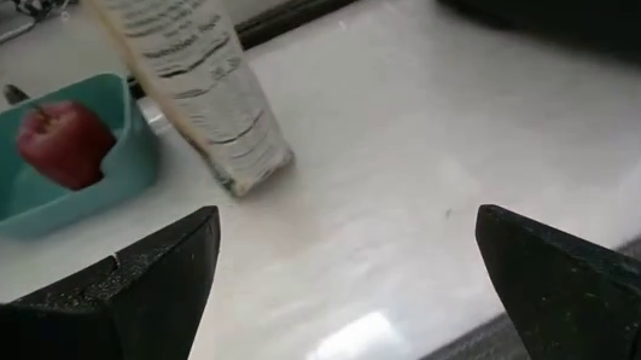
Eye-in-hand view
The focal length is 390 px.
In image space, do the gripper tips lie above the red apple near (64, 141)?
no
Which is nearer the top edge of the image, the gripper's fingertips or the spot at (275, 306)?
the gripper's fingertips
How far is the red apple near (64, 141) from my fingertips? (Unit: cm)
25.0
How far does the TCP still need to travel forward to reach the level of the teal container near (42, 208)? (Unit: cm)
16.2
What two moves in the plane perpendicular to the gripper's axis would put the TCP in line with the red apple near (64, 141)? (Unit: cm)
left: 18.7, down: 2.9
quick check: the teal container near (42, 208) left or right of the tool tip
left
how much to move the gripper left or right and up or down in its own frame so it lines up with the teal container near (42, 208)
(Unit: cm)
left: 21.4, down: 8.0
